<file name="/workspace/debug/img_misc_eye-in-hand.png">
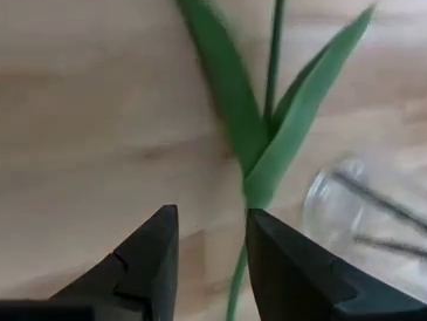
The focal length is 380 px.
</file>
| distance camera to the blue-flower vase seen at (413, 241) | 0.280 m |
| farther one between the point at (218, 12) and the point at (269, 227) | the point at (218, 12) |
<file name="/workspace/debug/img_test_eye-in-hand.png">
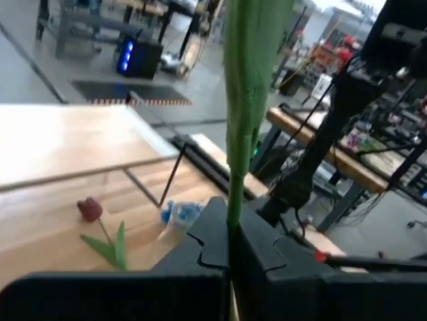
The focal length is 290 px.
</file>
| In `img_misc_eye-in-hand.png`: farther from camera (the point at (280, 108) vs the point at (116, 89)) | the point at (280, 108) |
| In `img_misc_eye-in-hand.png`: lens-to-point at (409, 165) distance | 0.252 m |
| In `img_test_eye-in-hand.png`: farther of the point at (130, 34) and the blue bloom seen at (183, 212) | the point at (130, 34) |
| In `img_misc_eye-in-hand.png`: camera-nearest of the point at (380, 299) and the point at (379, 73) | the point at (380, 299) |
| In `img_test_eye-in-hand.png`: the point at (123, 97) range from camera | 3.019 m |
